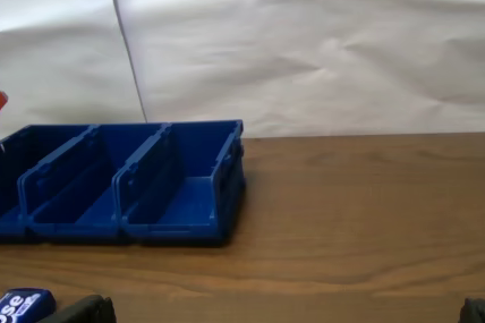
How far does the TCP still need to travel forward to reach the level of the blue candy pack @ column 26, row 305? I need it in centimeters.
13.5
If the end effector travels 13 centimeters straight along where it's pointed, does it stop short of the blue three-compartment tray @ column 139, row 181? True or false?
True
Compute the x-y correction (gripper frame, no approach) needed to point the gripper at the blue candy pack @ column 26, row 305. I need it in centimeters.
left by 21.3 / down by 14.8
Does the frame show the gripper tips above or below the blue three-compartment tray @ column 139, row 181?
Below
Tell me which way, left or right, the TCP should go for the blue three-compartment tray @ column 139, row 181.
left
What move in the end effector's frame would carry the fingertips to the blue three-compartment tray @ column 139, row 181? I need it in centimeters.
left by 16.2 / down by 10.5 / forward by 26.5
